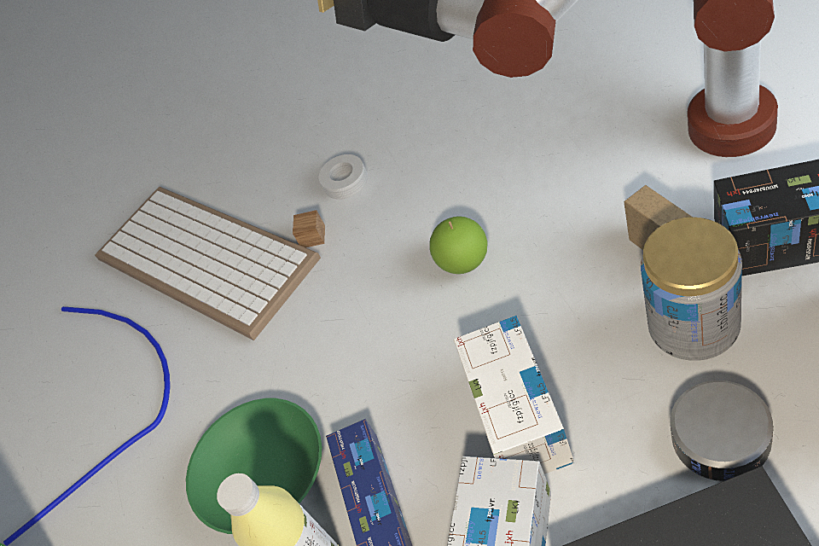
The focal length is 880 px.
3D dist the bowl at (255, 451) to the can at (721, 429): 46cm
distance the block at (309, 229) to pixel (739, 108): 50cm
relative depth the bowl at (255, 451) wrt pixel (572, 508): 13cm
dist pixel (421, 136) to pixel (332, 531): 53cm
